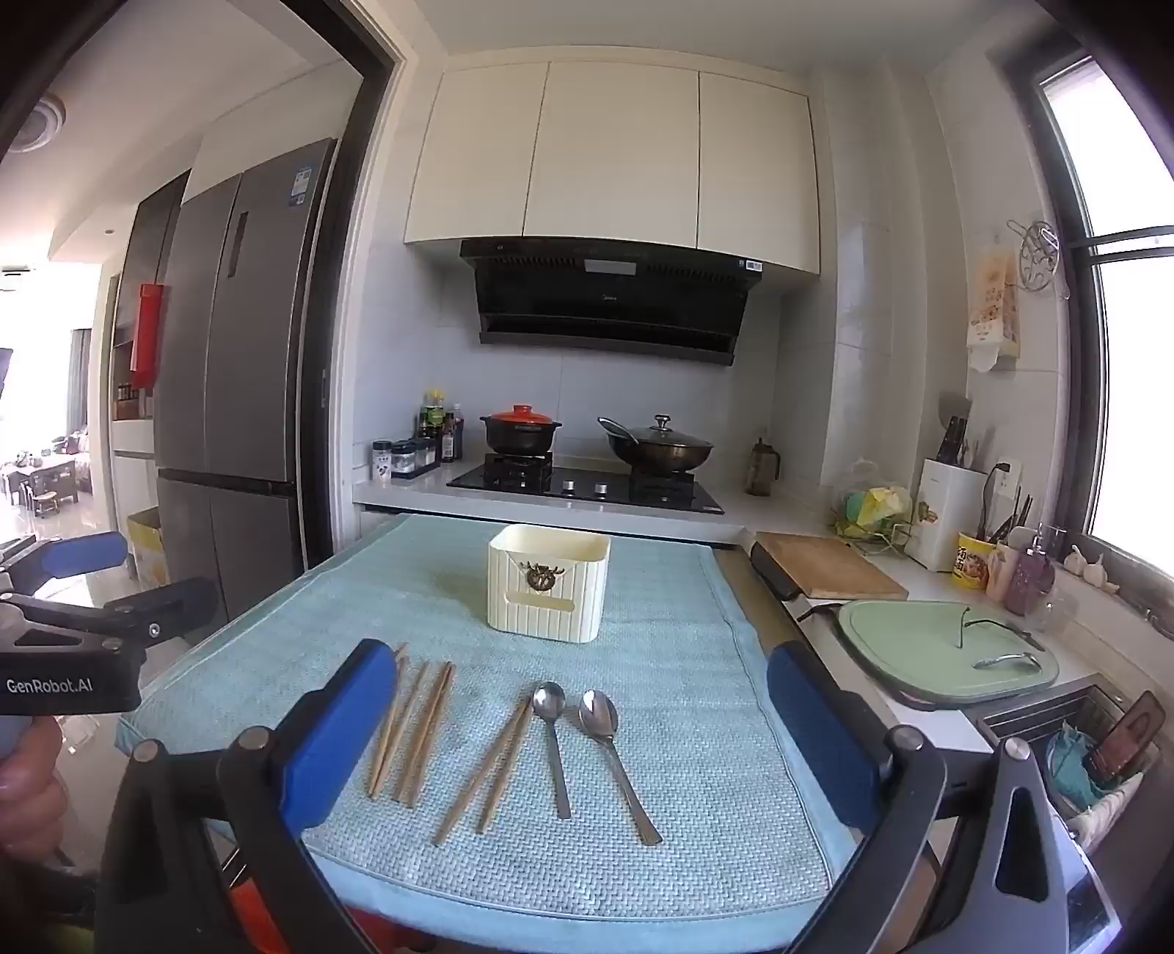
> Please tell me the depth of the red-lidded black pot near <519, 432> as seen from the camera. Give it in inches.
50.2 in.
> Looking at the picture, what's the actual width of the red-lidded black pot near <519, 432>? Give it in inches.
7.9 in.
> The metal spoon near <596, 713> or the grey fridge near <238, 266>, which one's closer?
The metal spoon.
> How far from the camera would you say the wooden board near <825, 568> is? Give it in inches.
28.6 in.
